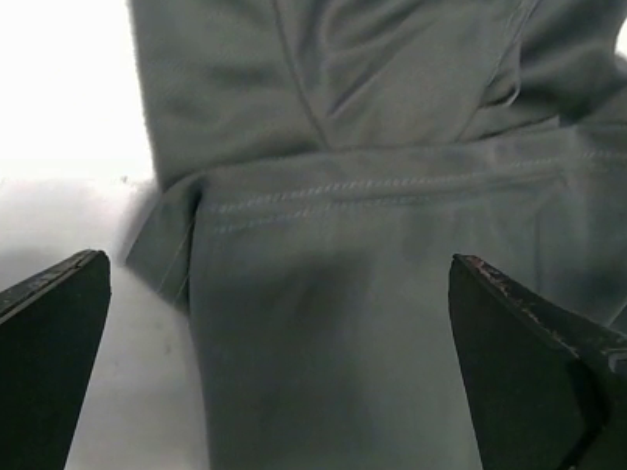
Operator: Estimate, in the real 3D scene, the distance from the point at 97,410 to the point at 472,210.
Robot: 16.0 cm
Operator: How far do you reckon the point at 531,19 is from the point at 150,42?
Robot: 15.7 cm
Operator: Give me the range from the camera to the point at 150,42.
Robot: 18.7 cm
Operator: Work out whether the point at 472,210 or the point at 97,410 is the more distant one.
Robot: the point at 472,210
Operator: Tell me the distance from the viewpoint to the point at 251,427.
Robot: 22.6 cm
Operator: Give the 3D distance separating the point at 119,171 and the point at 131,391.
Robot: 7.6 cm
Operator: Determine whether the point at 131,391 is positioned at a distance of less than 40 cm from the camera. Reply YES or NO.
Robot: YES
